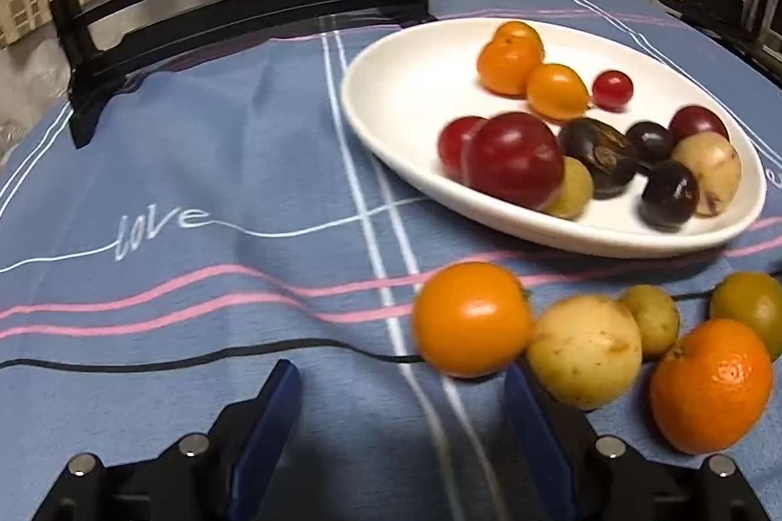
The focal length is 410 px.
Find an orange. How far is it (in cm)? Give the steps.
Pixel: (472, 317)
Edges: (413, 336), (526, 302)
Size in the image = √((526 - 413)² + (336 - 302)²) = 118 px
Real size ≈ 3.6 cm
Distance = focal length × real size / size in the image = 410 × 3.6 / 118 = 12.5 cm
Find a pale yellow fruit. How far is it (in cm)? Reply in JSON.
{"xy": [586, 353], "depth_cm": 10.6}
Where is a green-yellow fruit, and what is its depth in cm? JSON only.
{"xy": [744, 299], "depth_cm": 11.3}
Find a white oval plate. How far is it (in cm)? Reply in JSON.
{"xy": [413, 81], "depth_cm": 24.6}
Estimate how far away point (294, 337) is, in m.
0.134
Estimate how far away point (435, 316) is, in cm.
11.9
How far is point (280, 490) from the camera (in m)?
0.108
